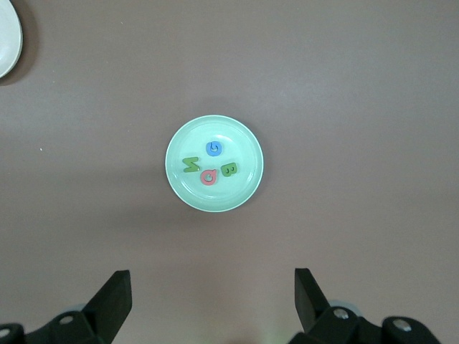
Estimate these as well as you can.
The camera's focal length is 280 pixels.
the light green plate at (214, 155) fingertip range (centimetres) = 42.9
